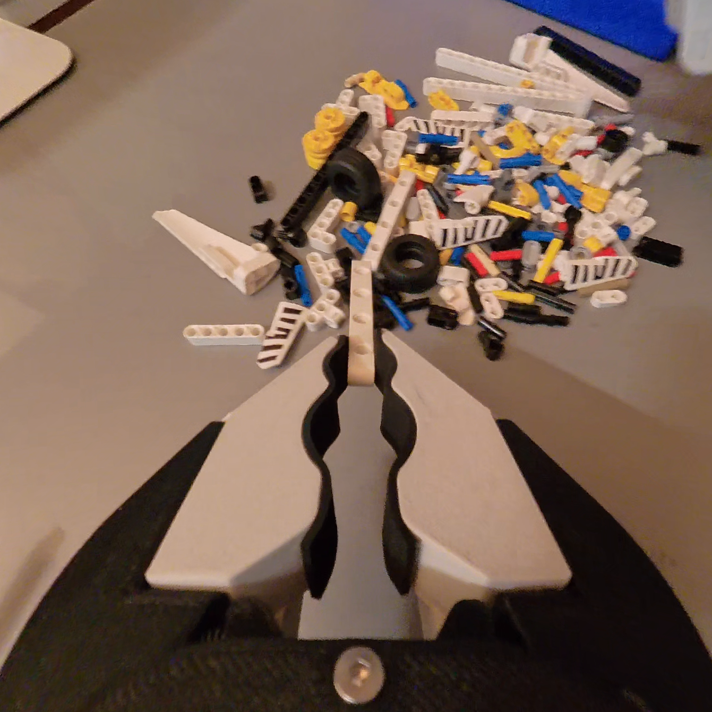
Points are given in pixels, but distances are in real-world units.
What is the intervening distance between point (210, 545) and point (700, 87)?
39.0cm

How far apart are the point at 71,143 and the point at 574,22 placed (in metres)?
0.358

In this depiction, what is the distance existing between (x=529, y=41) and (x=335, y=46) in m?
0.135

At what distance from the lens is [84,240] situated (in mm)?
257

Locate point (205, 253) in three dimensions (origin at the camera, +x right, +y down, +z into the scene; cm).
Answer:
(-8.0, -5.3, 23.6)

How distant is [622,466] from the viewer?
0.586 ft

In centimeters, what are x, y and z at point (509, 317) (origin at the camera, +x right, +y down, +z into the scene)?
(7.7, -1.8, 21.3)

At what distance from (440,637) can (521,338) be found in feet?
0.580

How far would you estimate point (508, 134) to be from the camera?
26.2cm

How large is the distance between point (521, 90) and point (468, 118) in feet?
0.142

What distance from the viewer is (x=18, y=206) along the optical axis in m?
0.272

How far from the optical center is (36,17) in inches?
14.51

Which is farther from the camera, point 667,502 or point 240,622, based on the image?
point 667,502

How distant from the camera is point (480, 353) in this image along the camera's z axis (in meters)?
0.208

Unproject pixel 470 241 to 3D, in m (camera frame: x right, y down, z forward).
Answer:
(0.061, -0.059, 0.230)

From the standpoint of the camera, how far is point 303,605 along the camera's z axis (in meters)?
0.161

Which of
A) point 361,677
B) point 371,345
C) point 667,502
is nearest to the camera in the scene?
point 361,677

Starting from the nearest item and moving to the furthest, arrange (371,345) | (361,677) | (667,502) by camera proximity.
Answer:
(361,677), (371,345), (667,502)

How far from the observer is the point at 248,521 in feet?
0.236

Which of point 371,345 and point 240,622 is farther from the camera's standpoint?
point 371,345

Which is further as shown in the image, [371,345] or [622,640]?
[371,345]

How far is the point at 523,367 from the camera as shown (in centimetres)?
20.3
